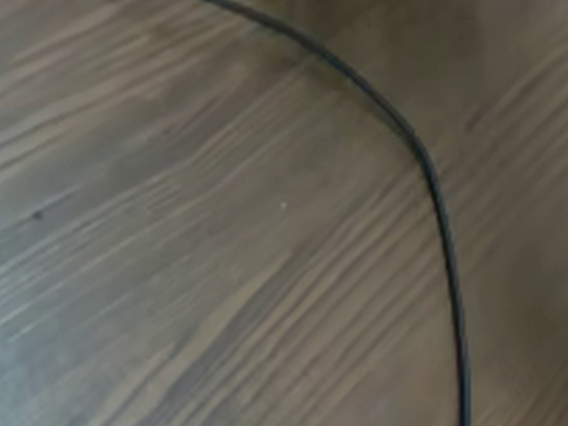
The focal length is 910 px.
Input: From where the camera is, is pixel x=1, y=349 the more distant one compared to pixel x=388, y=338? True or false?
Output: False.
Input: From this vantage point, how far off is pixel x=535, y=421? Answer in cm. No need to be exact. Leave out the unit.
Output: 53
Input: Which one is more in the foreground, pixel x=474, y=6 or pixel x=121, y=204?
Output: pixel x=121, y=204
Input: What's the camera's distance to pixel x=538, y=215? Answer in cm. No need to be exact. Leave out the unit.
Output: 58
